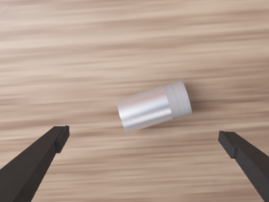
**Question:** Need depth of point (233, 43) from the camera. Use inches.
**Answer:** It's roughly 8.1 inches from the lens.

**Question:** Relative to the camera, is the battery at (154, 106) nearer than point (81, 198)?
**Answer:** yes

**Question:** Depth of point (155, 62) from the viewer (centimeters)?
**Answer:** The camera is 20.9 centimeters from point (155, 62).

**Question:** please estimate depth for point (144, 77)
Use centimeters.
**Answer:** It's roughly 21.2 centimeters from the lens.

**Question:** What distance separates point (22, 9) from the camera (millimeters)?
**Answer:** Depth: 200 millimeters.

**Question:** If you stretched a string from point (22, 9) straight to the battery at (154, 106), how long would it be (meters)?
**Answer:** My estimate is 0.120 meters.

